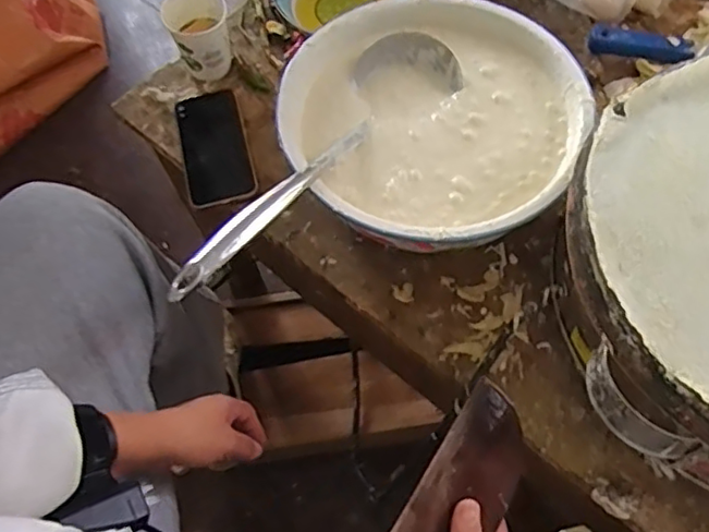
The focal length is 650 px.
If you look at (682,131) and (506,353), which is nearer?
(682,131)

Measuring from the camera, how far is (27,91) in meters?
1.313

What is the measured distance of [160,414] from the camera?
527mm

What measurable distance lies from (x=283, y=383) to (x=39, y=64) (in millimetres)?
859

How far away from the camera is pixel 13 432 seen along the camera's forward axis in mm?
421

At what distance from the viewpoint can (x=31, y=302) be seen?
1.712ft

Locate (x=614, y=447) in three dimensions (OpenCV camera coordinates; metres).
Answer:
(0.227, 0.157, 0.562)

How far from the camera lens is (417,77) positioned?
67.1cm

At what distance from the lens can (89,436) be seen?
472mm

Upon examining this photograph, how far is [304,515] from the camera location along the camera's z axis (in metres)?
0.986

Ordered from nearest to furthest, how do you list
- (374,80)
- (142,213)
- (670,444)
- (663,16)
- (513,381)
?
(670,444)
(513,381)
(374,80)
(663,16)
(142,213)

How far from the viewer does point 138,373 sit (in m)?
0.573

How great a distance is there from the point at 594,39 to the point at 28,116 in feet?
3.644

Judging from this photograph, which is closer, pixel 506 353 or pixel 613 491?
pixel 613 491

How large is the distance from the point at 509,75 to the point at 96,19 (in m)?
1.099

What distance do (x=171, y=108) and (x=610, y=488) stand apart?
60.1 centimetres

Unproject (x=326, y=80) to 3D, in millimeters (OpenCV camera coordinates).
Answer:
(-29, -194, 667)

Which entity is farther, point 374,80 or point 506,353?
point 374,80

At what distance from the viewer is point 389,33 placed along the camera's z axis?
2.217 ft

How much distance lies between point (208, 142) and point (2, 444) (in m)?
0.399

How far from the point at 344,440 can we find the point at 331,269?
399mm

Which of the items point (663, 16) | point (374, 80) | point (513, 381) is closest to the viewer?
point (513, 381)

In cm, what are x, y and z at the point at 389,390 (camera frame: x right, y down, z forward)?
(5.3, 18.6, 97.7)
